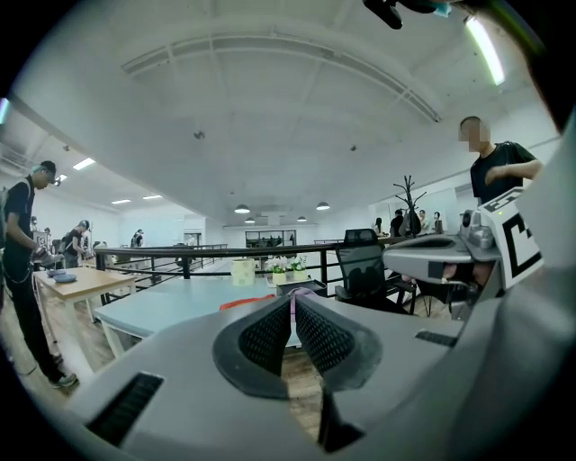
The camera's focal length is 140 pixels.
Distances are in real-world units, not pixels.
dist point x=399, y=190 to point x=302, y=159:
2.863 m
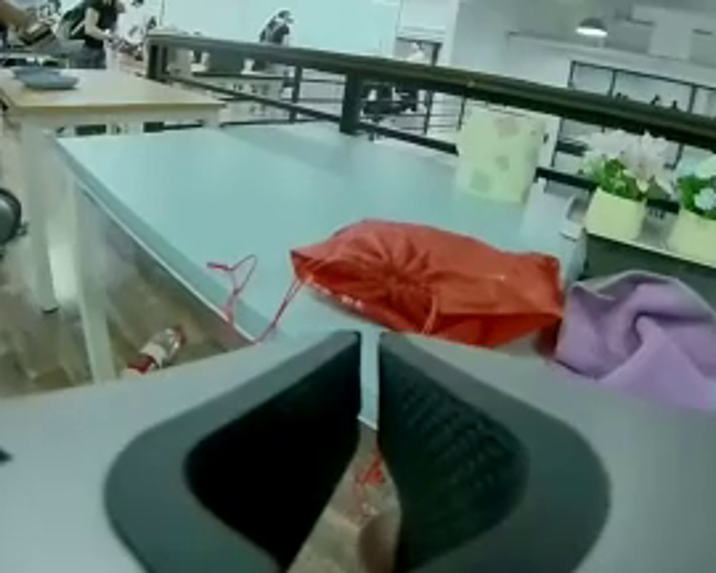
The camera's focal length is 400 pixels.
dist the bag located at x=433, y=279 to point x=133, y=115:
1.320 m
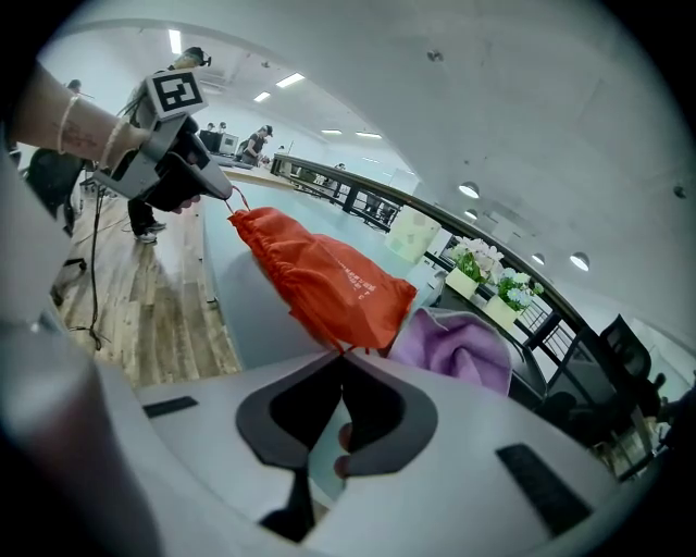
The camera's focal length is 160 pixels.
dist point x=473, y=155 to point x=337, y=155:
4.400 m
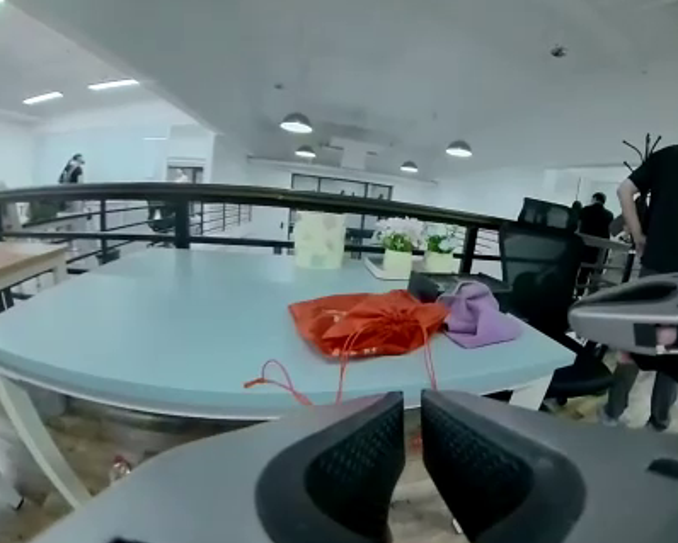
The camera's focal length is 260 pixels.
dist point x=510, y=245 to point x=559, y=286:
0.357 m
